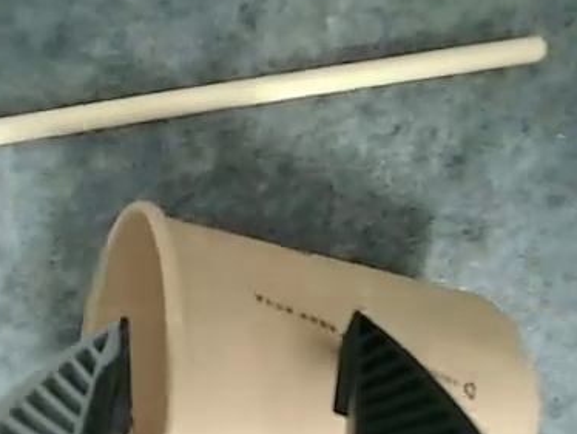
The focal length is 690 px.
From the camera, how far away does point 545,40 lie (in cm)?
17.0

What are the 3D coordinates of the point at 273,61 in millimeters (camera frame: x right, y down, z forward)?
(-3, -35, 160)

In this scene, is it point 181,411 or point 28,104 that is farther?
point 28,104

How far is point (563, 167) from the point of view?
0.603 feet

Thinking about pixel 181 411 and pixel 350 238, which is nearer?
pixel 181 411

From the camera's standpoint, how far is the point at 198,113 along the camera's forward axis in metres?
0.16

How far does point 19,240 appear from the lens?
16.4 cm

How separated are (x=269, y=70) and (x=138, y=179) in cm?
4.0

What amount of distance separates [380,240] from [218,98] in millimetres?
56

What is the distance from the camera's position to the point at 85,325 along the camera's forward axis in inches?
6.71

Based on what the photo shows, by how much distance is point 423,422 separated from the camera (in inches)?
3.99

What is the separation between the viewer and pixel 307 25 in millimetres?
159

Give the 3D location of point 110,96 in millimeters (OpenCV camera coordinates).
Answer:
(-40, -27, 156)

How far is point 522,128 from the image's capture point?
178 millimetres

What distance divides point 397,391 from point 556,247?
10.1cm

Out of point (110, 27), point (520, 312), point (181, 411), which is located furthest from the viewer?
point (520, 312)

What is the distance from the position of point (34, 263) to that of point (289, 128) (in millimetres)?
70
